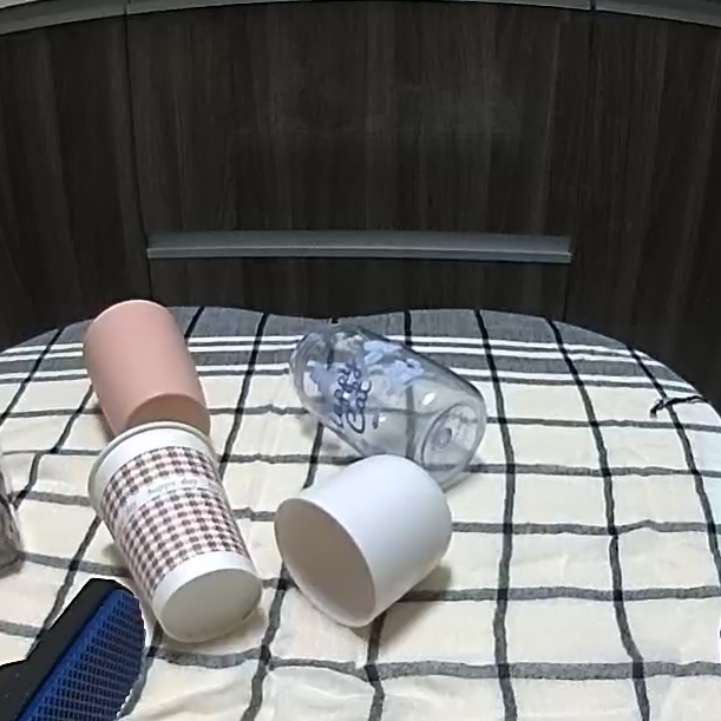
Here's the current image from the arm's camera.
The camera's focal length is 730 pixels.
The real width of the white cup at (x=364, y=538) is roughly 8.5 centimeters.
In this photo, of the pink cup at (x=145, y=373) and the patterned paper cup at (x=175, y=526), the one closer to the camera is the patterned paper cup.
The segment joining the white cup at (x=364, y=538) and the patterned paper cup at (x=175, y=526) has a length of 8.7 centimeters.
